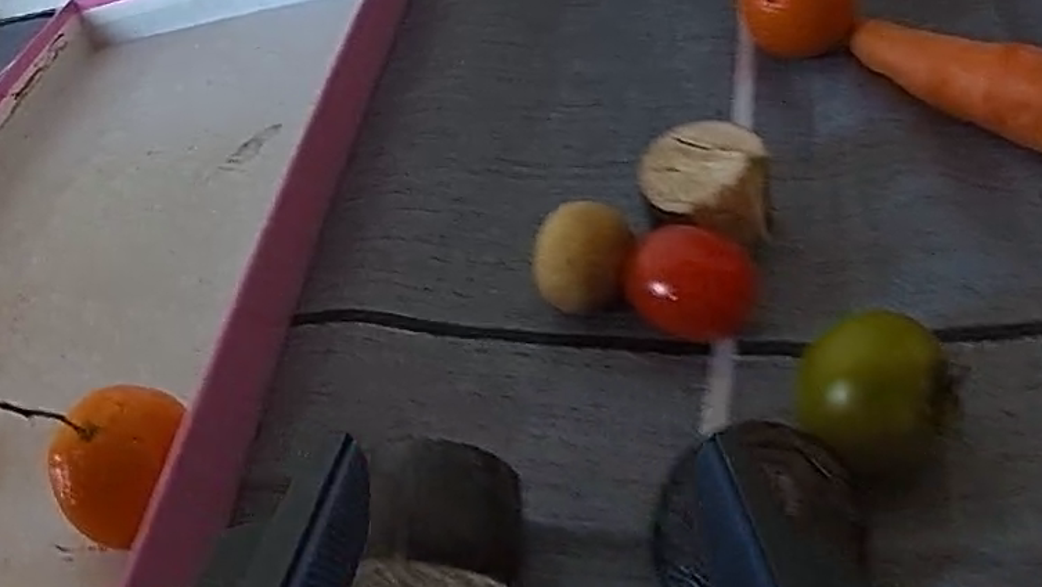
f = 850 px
Operator: Any idea how wide the red tomato @ <689, 280> is (mm)?
Robot: The red tomato @ <689, 280>: about 30 mm.
Operator: As seen in the photo, which lies farther from the camera: the red tomato @ <689, 280> or the green tomato @ <875, 380>?
Robot: The red tomato.
Operator: In three-dimensional space, how far apart are the green tomato @ <875, 380> and the red tomato @ <689, 280> (mm)?
Robot: Around 51 mm.
